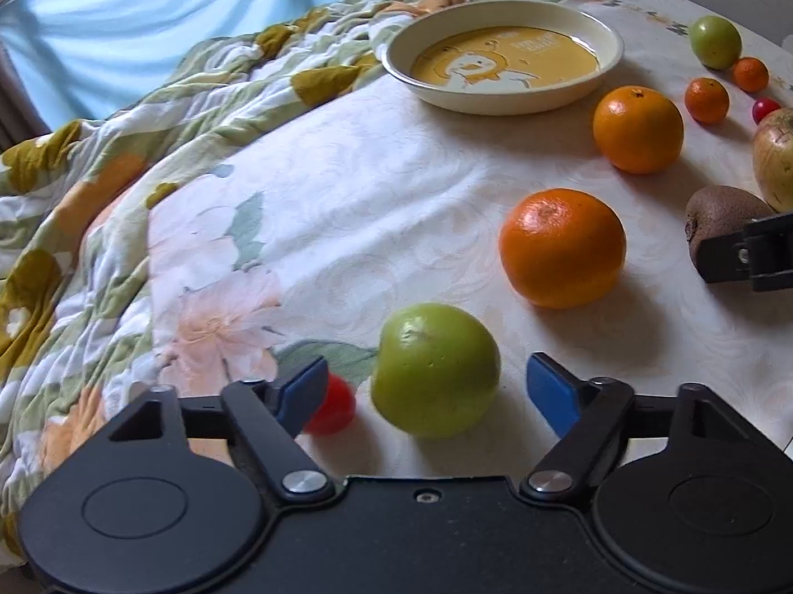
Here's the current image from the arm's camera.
To place the plate @ (609, 46) at the green apple, the robot would have to move it horizontally to the left in the image.
the plate @ (609, 46) is the destination; in depth from the camera, the green apple goes farther
the on-screen vertical direction for getting the green apple to the plate @ (609, 46) is up
